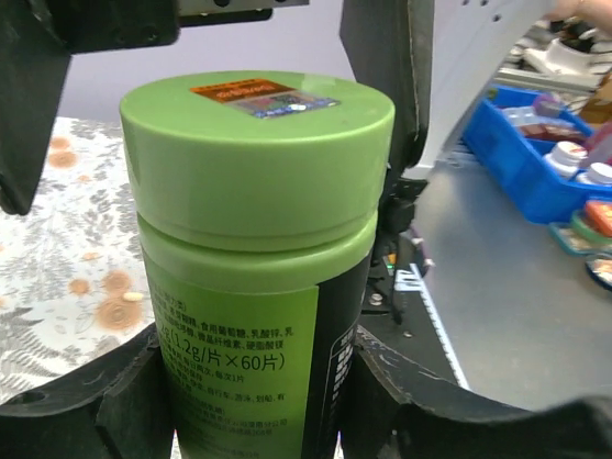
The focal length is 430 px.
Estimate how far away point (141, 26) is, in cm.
14.1
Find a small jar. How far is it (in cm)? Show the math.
Position in the image: (566, 156)
Opposite edges: (554, 170), (578, 146)
Apparent size = √((578 − 554)² + (170 − 146)²) = 34 px
Actual size ≈ 5.0 cm
Distance from the camera = focal length × actual size / apparent size = 430 × 5.0 / 34 = 63.2 cm
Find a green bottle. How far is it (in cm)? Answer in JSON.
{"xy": [256, 167], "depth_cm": 6.0}
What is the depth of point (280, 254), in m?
0.071
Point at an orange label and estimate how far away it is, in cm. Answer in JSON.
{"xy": [240, 90], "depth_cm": 8.1}
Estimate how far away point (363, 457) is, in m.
0.102
